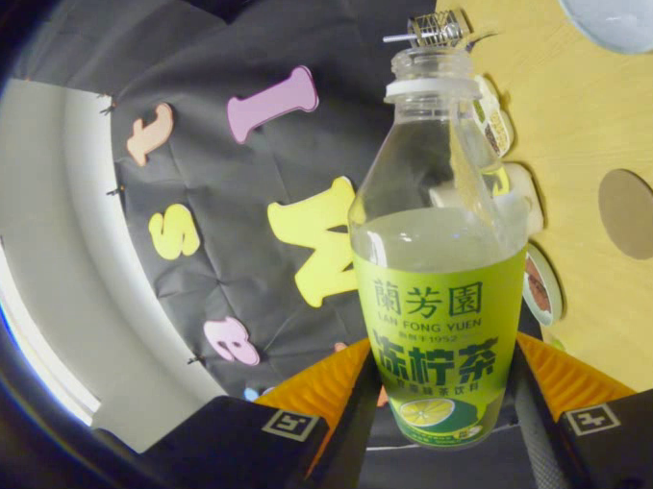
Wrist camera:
What's the distance to the bottle from the camera position? Report lengths in cm. Answer 'missing' if you can't see it. -> About 7.9 cm.
Tell me if the spot at column 542, row 114 is nearer to the camera than 13 cm. Yes or no? -> No.
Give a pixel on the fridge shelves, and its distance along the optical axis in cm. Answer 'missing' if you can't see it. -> missing
